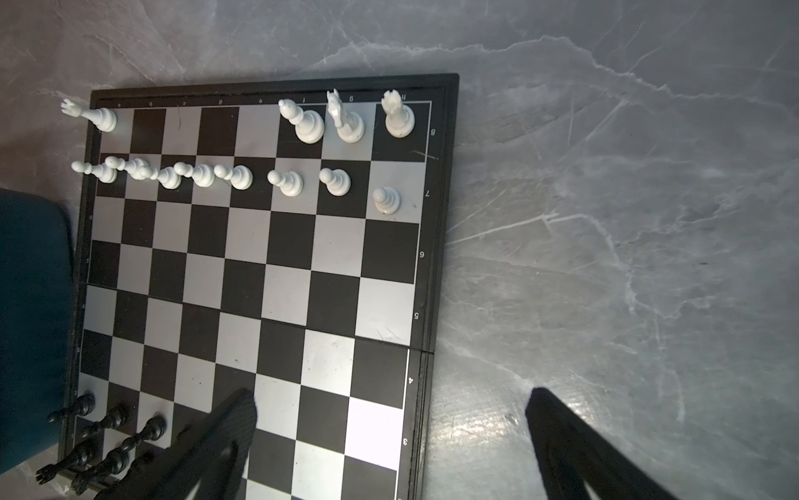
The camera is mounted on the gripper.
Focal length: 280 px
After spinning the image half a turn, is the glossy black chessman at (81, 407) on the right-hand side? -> yes
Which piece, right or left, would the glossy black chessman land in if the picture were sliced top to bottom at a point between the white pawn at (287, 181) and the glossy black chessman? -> left
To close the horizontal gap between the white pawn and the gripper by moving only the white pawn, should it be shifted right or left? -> right
